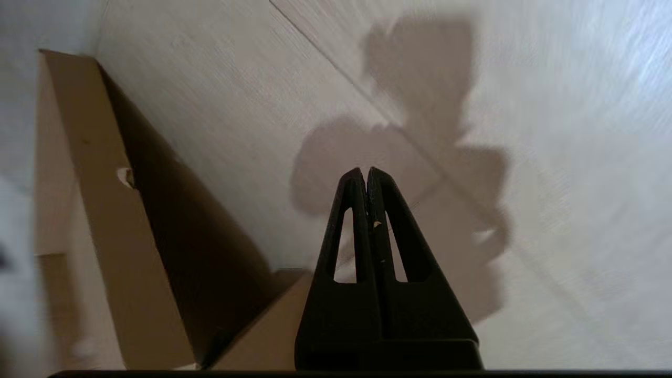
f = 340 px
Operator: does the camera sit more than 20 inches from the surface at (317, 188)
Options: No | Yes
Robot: No
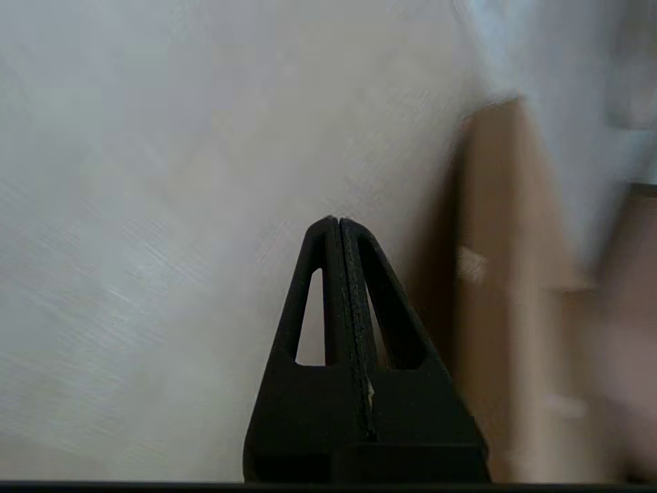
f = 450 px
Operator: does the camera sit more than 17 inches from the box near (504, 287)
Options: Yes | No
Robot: No
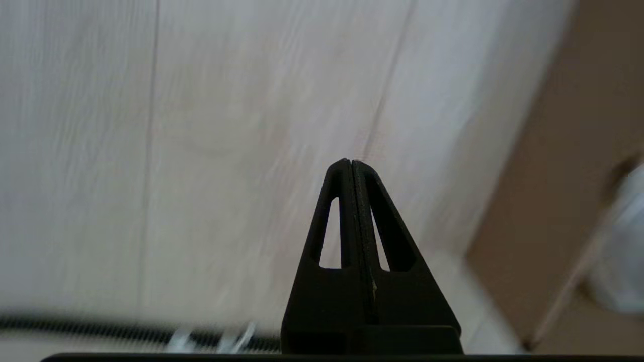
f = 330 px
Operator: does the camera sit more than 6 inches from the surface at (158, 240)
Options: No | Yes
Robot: Yes
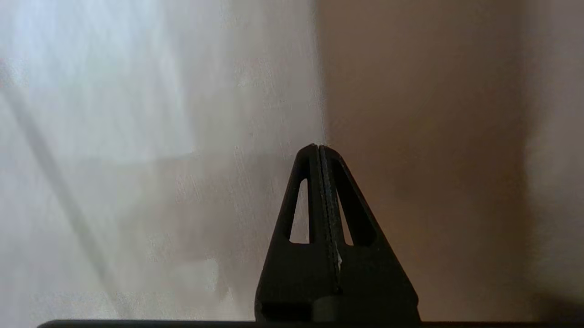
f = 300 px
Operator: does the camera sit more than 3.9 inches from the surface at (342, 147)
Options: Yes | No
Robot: Yes
